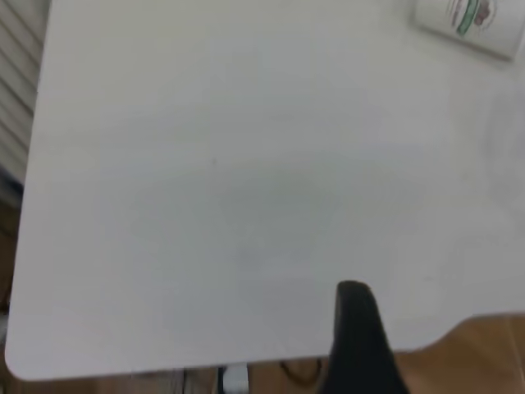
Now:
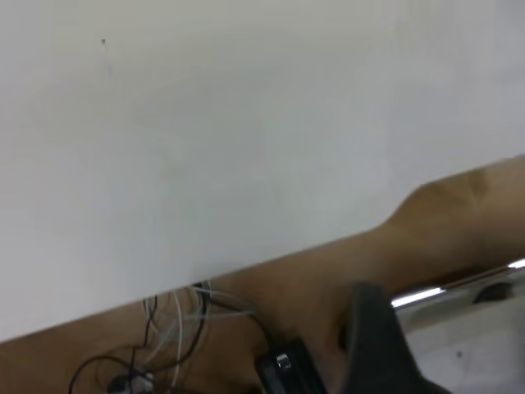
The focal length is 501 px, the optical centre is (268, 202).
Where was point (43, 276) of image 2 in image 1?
[113, 328]
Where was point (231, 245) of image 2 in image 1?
[285, 338]
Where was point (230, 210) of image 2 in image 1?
[290, 305]
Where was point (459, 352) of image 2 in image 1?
out of view
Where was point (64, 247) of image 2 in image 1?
[139, 307]
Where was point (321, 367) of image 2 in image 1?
out of view
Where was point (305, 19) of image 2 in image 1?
[386, 159]
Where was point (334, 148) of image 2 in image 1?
[395, 269]
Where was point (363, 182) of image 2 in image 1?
[419, 306]
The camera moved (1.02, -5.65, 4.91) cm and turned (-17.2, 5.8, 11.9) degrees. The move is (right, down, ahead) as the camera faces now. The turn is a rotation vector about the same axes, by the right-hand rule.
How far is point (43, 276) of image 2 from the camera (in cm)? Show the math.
In image 1: (113, 328)
Lens distortion: small
Without the rotation = (113, 328) rotated by (17.2, -5.8, -11.9) degrees = (77, 212)
Parallax in y = 212 - 276 = -64 px
Pixels from centre = 212 - 202 = 10 px
Depth = (focal length * move down - pixels from centre * move ahead) / parallax = (501 * (-5.65) - 10 * 4.91) / (-64) = (-2830.65 - 49.1) / (-64) = -2879.75 / (-64) = 45.0 cm
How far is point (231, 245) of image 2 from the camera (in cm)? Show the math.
In image 1: (285, 338)
Lens distortion: small
Without the rotation = (285, 338) rotated by (17.2, -5.8, -11.9) degrees = (246, 184)
Parallax in y = 184 - 245 = -61 px
Pixels from centre = 184 - 202 = -18 px
Depth = (focal length * move down - pixels from centre * move ahead) / parallax = (501 * (-5.65) - (-18) * 4.91) / (-61) = (-2830.65 - (-88.38)) / (-61) = -2742.27 / (-61) = 45.0 cm
